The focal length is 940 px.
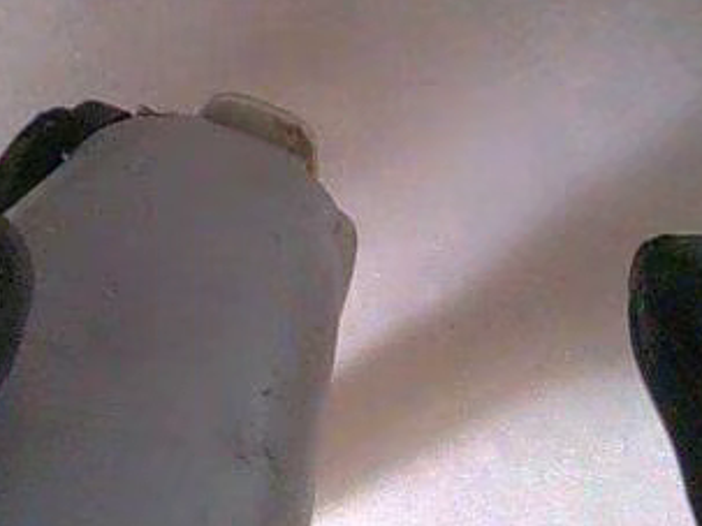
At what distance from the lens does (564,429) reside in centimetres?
56.3

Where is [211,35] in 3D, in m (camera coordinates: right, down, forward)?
(-0.081, -0.131, 0.531)

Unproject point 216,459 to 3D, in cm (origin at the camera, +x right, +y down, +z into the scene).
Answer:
(-1.6, 2.3, 11.2)

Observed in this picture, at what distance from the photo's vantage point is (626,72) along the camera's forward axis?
549mm

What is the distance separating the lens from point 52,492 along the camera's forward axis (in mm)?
99

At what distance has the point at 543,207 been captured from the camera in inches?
21.72

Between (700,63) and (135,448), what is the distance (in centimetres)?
51.7

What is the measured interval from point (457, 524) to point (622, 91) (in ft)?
0.884

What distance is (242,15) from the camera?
0.531m

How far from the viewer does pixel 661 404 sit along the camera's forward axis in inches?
3.92

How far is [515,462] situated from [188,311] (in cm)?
46.4

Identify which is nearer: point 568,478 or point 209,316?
point 209,316

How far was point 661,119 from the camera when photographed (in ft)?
1.812

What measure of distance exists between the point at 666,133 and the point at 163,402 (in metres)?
0.493

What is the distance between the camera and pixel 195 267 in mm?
139

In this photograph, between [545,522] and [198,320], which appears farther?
[545,522]

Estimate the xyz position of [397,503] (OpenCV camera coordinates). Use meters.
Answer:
(0.026, 0.140, 0.568)

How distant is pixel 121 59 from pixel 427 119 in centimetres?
18.1

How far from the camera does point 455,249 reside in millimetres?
551

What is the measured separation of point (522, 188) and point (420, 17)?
11.5cm
